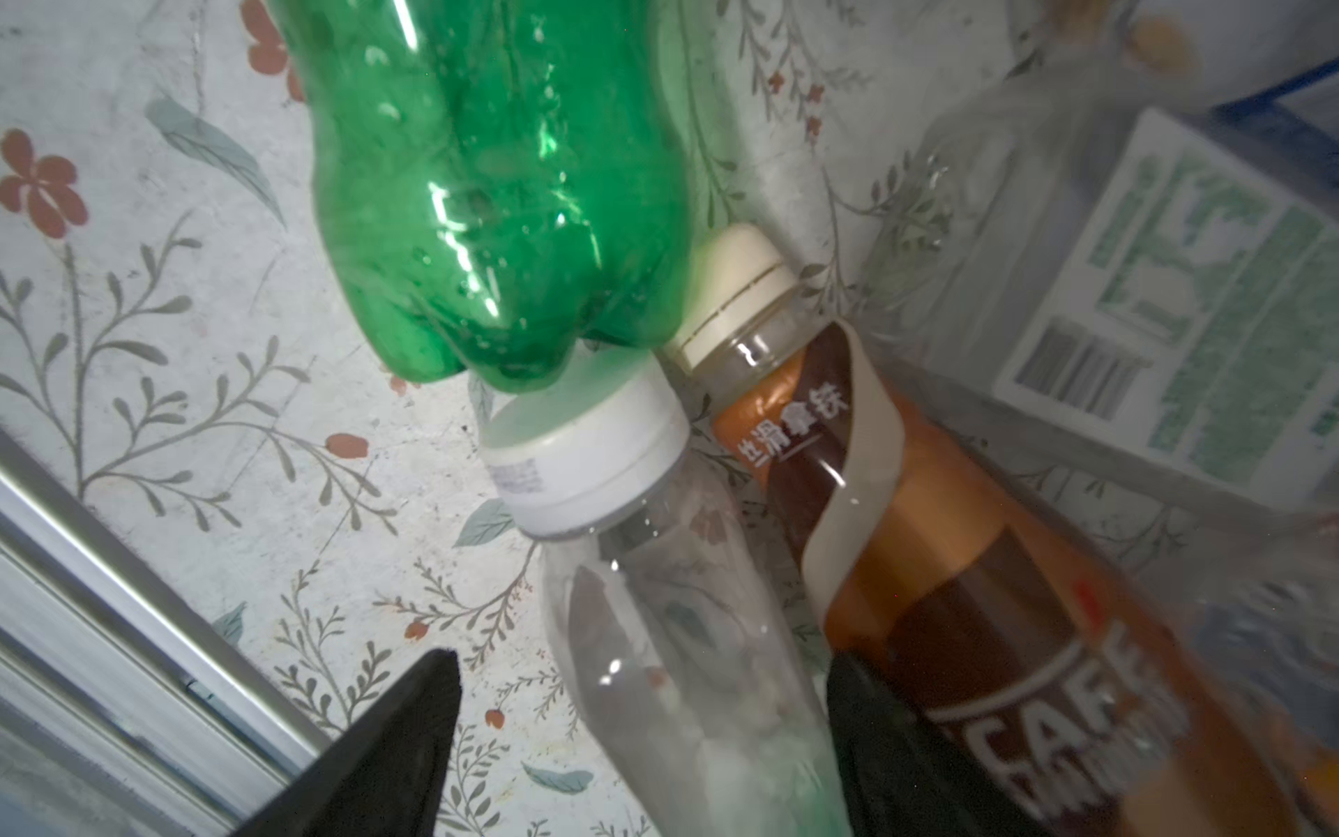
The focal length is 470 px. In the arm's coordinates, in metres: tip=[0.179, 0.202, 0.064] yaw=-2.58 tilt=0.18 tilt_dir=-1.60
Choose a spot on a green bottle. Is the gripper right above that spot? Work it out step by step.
Green bottle: pixel (555, 251)
Going straight down, the gripper lands at: (622, 526)
Offset right in the image ≈ -0.013 m
Offset up in the image ≈ 0.075 m
Image right, in the arm's axes = (cos(yaw), sin(yaw)) = (cos(-2.58), sin(-2.58)) = (-0.846, -0.533)
Image up, in the arm's axes = (-sin(yaw), cos(yaw)) = (0.533, -0.846)
Move = offset right × image right + offset up × image up = -0.013 × (-0.846, -0.533) + 0.075 × (0.533, -0.846) = (0.051, -0.057) m
Target = tip + move = (0.179, 0.202) + (0.051, -0.057) = (0.230, 0.145) m
Length of the move = √(0.051² + (-0.057)²) = 0.076 m
Lined up (within 0.02 m)? 0.076 ≥ 0.02, so no
